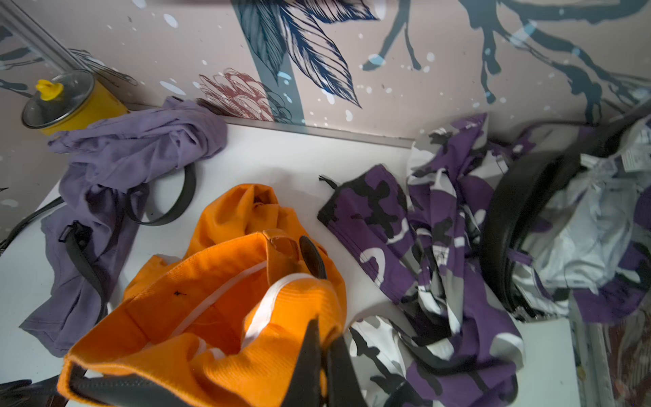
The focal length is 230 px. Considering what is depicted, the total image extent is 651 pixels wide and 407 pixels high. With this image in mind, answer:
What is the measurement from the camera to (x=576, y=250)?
34.2 centimetres

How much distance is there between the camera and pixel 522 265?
28.3 cm

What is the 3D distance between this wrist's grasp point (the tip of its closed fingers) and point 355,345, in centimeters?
30.8

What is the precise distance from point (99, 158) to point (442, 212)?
65.1cm

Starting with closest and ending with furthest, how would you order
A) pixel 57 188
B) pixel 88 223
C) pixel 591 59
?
pixel 591 59 → pixel 88 223 → pixel 57 188

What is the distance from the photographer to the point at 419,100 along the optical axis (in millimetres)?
445

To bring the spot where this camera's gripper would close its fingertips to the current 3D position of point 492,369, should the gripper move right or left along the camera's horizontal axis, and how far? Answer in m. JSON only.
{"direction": "right", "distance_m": 0.178}

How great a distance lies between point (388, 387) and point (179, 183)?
0.56m

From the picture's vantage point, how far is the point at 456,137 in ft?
1.24

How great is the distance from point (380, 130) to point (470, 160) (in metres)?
0.21

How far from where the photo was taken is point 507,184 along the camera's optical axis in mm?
289

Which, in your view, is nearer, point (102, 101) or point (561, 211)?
point (561, 211)

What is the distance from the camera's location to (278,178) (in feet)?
1.66

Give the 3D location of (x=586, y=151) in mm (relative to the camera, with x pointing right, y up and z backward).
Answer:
(311, 54, -270)

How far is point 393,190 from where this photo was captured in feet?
1.47

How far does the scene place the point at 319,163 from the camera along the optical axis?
0.51 meters

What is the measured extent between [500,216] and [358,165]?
0.882 feet

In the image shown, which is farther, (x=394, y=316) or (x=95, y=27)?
(x=95, y=27)

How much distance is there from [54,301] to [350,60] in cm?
69.9

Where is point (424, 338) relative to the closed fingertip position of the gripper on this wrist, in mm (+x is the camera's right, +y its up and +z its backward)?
(131, -117, -201)

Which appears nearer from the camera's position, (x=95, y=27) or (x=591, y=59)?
(x=591, y=59)

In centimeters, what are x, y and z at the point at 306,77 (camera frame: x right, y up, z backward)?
(-3.7, 23.8, -47.4)

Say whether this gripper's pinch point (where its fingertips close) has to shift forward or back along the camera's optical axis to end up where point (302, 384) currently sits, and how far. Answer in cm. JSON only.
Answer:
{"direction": "back", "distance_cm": 3.2}

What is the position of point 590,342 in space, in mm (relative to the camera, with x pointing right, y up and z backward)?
(384, -190, -327)

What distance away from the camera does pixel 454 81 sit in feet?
1.30

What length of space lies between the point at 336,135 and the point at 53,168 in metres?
0.78

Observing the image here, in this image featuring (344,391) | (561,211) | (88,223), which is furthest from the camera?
(88,223)
